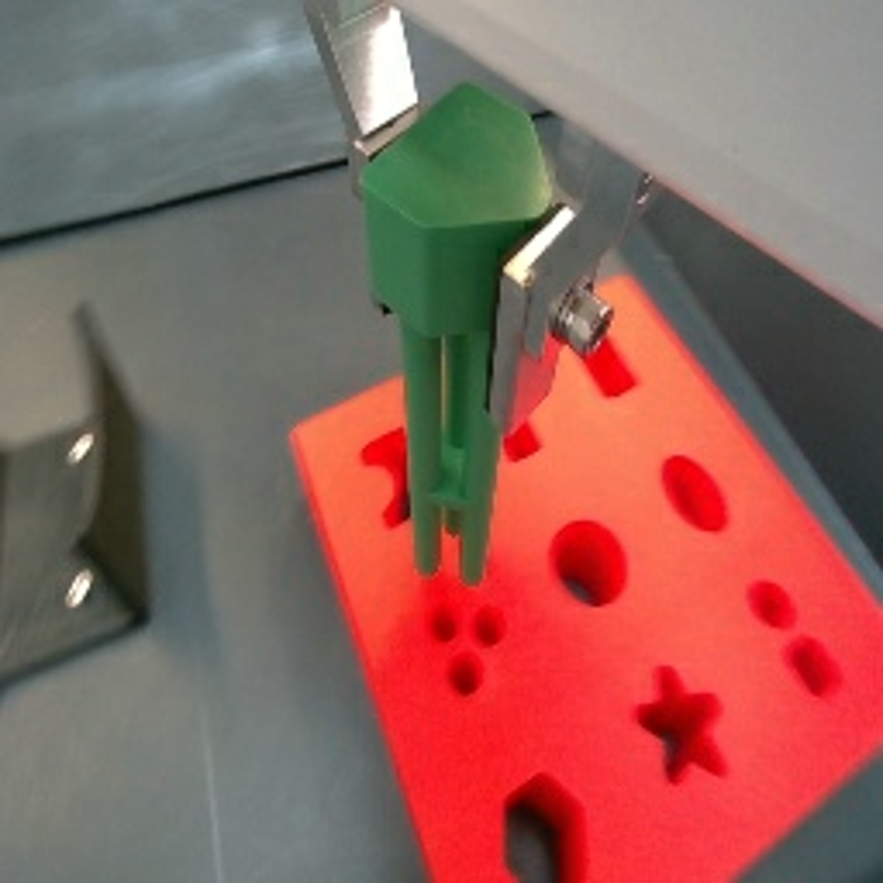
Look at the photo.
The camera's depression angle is 54°.
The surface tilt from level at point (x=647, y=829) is 0°.
